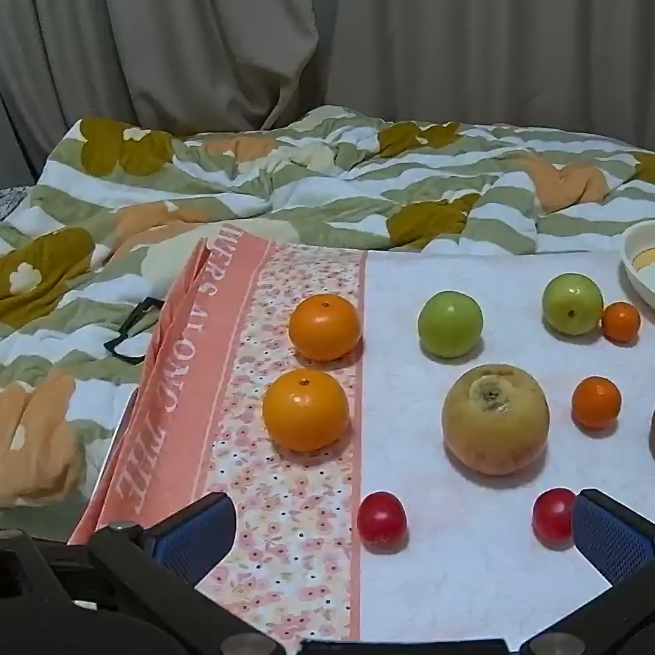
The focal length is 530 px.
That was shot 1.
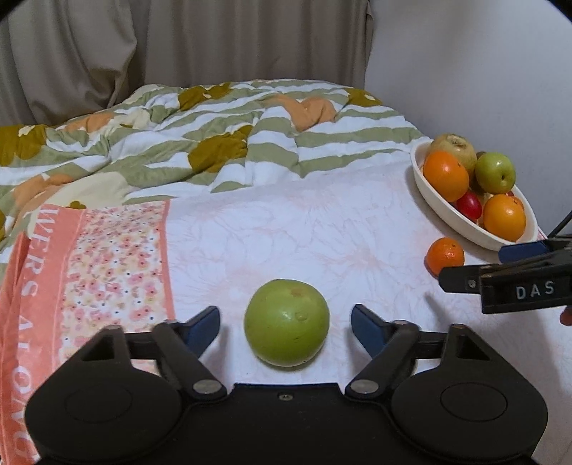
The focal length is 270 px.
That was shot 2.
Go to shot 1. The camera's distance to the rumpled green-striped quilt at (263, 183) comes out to 1038 millimetres.
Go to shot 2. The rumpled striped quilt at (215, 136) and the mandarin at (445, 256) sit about 670 millimetres from each other.
